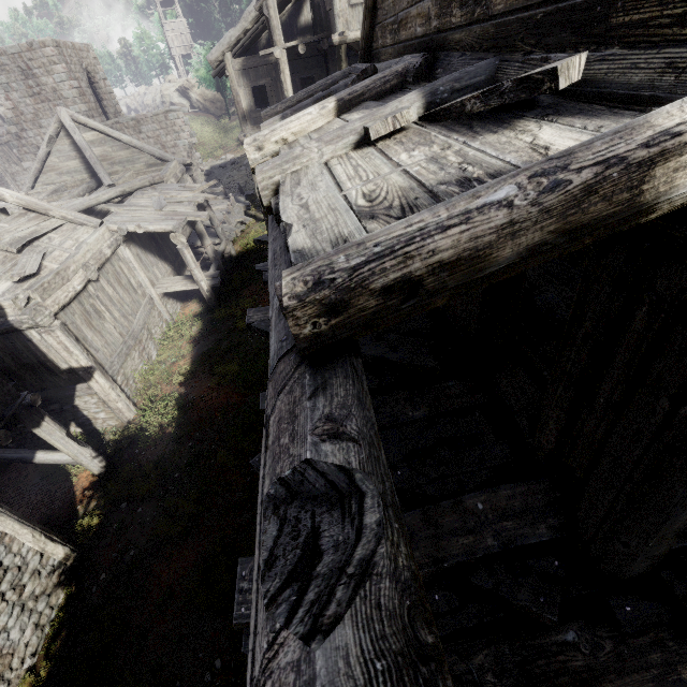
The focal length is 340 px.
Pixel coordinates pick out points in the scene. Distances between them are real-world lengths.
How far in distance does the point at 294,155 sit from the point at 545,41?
208cm

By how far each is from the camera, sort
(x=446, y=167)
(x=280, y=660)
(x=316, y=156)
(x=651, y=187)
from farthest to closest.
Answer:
(x=316, y=156) > (x=446, y=167) > (x=651, y=187) > (x=280, y=660)

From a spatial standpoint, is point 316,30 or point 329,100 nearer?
point 329,100

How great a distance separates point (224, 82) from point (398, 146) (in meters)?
47.0

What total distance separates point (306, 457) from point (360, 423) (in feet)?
0.78

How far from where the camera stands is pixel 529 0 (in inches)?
102

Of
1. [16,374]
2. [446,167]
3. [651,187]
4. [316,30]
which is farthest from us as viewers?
[316,30]

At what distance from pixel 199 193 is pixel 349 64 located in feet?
27.4

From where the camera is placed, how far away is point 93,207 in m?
15.4

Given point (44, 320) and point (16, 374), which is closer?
point (44, 320)

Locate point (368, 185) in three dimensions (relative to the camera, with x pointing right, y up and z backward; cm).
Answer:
(17, 106, -229)

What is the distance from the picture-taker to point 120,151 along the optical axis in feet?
60.8

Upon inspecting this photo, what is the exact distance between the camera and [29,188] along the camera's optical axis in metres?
19.1

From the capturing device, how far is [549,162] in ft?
4.53

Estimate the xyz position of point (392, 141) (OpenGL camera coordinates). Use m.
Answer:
(0.40, 1.67, -2.84)

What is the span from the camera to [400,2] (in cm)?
507

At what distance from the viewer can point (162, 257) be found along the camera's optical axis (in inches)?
610

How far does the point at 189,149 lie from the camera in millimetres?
26250

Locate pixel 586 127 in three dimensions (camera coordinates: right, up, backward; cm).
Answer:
(129, 114, -182)

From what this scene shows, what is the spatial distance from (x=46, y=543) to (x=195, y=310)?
10098 mm

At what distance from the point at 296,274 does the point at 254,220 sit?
2146 cm

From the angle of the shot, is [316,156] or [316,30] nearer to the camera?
[316,156]

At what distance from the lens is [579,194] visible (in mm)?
1320
